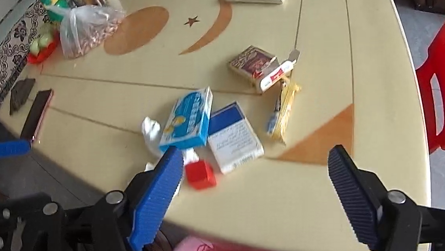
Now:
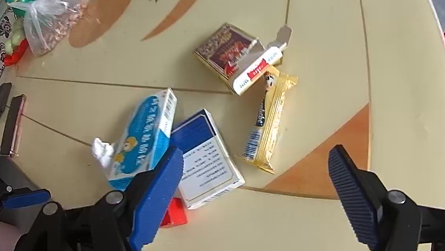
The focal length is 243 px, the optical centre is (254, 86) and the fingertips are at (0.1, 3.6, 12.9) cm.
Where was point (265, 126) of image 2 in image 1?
[281, 112]
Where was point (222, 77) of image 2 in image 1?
[250, 79]
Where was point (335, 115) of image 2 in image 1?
[329, 110]
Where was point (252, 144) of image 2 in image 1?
[271, 123]
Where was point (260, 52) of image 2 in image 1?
[277, 65]
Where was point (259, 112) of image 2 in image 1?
[276, 103]
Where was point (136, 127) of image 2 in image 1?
[183, 110]
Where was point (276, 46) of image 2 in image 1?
[289, 61]
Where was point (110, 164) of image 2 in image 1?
[159, 135]
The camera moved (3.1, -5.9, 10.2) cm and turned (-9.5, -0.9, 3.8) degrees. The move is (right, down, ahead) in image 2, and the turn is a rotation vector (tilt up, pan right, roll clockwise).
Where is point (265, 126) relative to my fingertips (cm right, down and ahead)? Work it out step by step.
Same point in image 1: (281, 112)
Lens distortion: small
Corrected for the turn = (281, 112) rotated by (9.5, 0.9, -3.8) degrees = (285, 70)
Disparity in y = 70 − 126 = -56 px
Pixels from centre = 70 − 86 = -16 px
Depth = (focal length × move down − pixels from centre × move ahead) / disparity = (243 × (-5.9) − (-16) × 10.2) / (-56) = (-1433.7 − (-163.2)) / (-56) = -1270.5 / (-56) = 22.7 cm
Right of the camera = (x − centre x) × depth / focal length = (265 − 254) × 22.7 / 243 = 1.0 cm
Down from the camera = (y − centre y) × depth / focal length = (126 − 86) × 22.7 / 243 = 3.7 cm
From the fingertips = (right, down, depth) − fingertips = (1.0, 3.7, 22.7) − (0.1, 3.6, 12.9) = (0.9, 0.1, 9.8) cm
Between the fingers? no
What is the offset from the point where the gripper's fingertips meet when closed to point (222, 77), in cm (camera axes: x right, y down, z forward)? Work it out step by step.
Same point in image 1: (250, 79)
Lens distortion: small
Corrected for the turn = (250, 79) rotated by (9.5, 0.9, -3.8) degrees = (252, 38)
Disparity in y = 38 − 77 = -39 px
Pixels from centre = 38 − 86 = -48 px
Depth = (focal length × move down − pixels from centre × move ahead) / disparity = (243 × (-5.9) − (-48) × 10.2) / (-39) = (-1433.7 − (-489.6)) / (-39) = -944.1 / (-39) = 24.2 cm
Right of the camera = (x − centre x) × depth / focal length = (222 − 254) × 24.2 / 243 = -3.2 cm
Down from the camera = (y − centre y) × depth / focal length = (77 − 86) × 24.2 / 243 = -0.9 cm
From the fingertips = (right, down, depth) − fingertips = (-3.2, -0.9, 24.2) − (0.1, 3.6, 12.9) = (-3.3, -4.5, 11.3) cm
Between the fingers? no
